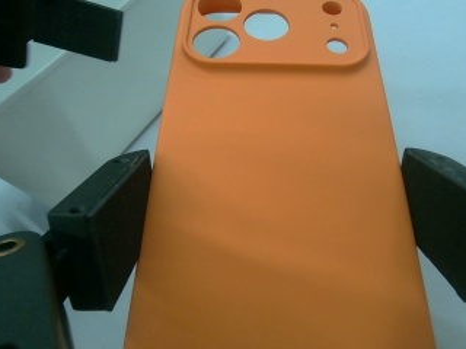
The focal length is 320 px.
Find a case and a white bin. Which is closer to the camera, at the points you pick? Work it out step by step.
Case: pixel (275, 189), depth ≈ 8.2 cm
White bin: pixel (54, 115), depth ≈ 23.1 cm
Depths: 8.2 < 23.1
Closer: case
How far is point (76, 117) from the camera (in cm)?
24.5
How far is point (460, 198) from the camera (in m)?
0.068
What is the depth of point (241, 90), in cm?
9.6
